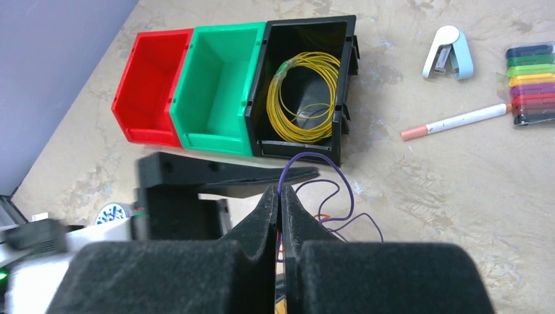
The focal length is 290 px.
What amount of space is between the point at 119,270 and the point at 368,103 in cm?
39.4

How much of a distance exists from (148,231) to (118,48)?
0.60 m

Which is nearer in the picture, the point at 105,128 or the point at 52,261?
the point at 52,261

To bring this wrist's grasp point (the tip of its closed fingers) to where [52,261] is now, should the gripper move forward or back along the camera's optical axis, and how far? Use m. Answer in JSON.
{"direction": "back", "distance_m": 0.038}

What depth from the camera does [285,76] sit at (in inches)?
15.56

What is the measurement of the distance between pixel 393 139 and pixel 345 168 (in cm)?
7.1

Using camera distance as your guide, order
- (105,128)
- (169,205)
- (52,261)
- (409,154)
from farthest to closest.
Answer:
(105,128), (409,154), (169,205), (52,261)

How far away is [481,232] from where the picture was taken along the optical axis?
0.31 meters

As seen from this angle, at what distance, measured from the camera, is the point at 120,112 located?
0.45 meters

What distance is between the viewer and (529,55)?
32.6cm

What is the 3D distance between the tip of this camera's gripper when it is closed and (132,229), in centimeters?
9.1

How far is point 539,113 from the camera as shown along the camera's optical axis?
0.31m

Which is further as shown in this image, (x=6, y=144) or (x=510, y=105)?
(x=6, y=144)

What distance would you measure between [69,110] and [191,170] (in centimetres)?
59.9

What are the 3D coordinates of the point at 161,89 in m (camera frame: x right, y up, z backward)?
(-0.224, 0.132, -0.522)

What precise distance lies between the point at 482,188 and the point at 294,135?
227 millimetres

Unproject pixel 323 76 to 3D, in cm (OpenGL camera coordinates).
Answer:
(5.9, 12.4, -41.2)

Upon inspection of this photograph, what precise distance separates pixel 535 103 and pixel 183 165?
37.4cm

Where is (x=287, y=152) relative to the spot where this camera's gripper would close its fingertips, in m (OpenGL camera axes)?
(0.008, 0.027, -0.220)

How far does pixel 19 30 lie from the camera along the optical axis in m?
0.53

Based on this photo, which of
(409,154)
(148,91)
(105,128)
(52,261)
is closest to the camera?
(52,261)

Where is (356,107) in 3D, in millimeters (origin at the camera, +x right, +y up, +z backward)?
(102, 75, -394)

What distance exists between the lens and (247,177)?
0.20 metres

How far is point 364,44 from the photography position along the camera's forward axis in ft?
1.36

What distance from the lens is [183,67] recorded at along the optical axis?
41.4 cm

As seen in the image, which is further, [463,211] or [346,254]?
[463,211]

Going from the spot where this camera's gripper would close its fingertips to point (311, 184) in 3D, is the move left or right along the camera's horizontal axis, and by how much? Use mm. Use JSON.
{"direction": "right", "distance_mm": 41}
